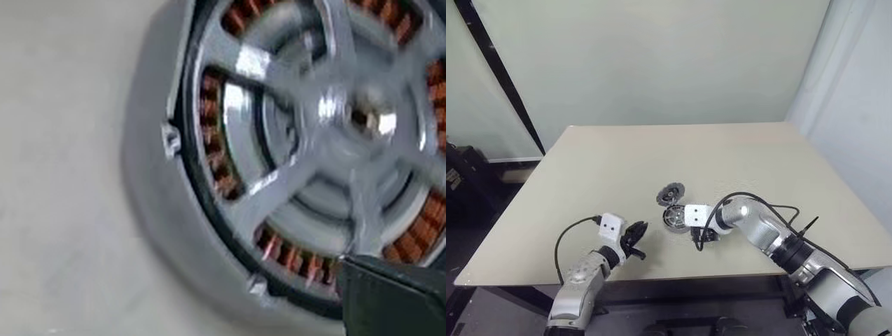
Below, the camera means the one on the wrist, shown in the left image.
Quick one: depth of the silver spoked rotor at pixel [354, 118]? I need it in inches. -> It's roughly 6.2 in from the lens.
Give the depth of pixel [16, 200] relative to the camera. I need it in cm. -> Roughly 14.6 cm.
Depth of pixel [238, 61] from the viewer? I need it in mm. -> 148 mm, roughly.
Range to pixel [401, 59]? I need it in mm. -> 166 mm from the camera.
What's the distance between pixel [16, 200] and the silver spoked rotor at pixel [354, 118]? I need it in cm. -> Roughly 7.7 cm in a straight line.
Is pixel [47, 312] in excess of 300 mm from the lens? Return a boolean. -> False
